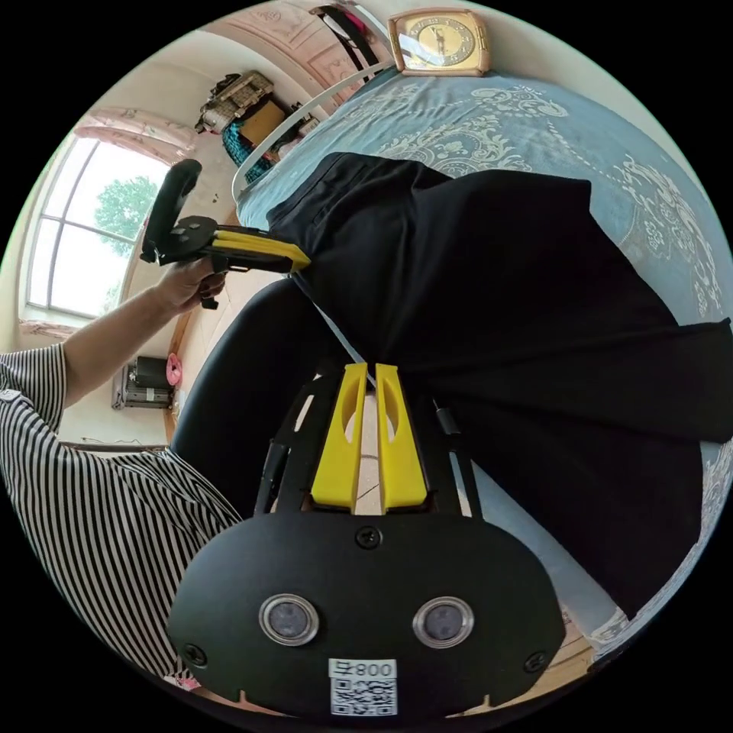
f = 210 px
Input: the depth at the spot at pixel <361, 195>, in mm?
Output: 231 mm.
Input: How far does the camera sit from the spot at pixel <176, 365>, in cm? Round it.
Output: 226 cm.
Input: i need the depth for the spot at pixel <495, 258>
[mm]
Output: 155 mm.
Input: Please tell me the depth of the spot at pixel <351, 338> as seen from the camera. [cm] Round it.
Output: 22 cm.
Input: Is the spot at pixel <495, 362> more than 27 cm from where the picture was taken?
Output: No.
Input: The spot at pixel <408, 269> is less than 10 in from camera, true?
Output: Yes.
